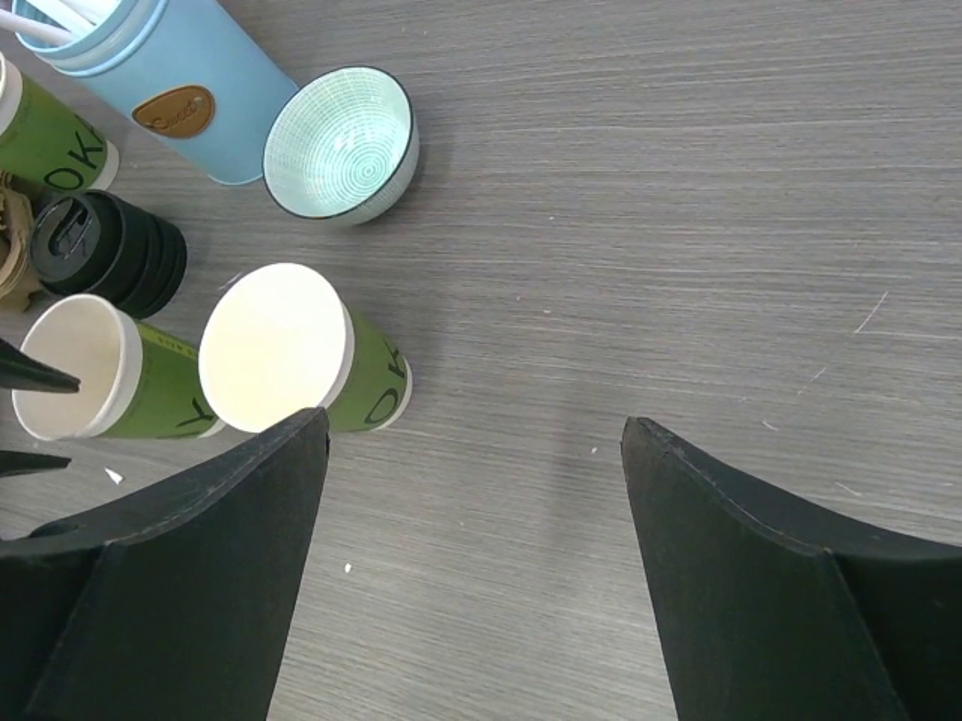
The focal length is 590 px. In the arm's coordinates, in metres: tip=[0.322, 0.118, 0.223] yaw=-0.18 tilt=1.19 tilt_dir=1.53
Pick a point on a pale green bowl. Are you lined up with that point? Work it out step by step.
Pale green bowl: at (341, 149)
Spot straight below the gripper: (594, 491)
Error right in the image ≈ -0.166 m
Error up in the image ≈ 0.242 m
Image right, in the arm's axes = (cos(yaw), sin(yaw)) = (cos(-0.18), sin(-0.18)) = (0.984, -0.179)
Image up, in the arm's axes = (-sin(yaw), cos(yaw)) = (0.179, 0.984)
Move = error right * image right + error up * image up = -0.166 * (0.984, -0.179) + 0.242 * (0.179, 0.984) = (-0.120, 0.268) m
Goal = tip + move = (0.322, 0.118) + (-0.120, 0.268) = (0.202, 0.386) m
Length of the move = sqrt((-0.120)^2 + 0.268^2) = 0.294 m
Lined up (within 0.02 m)? 0.294 >= 0.02, so no
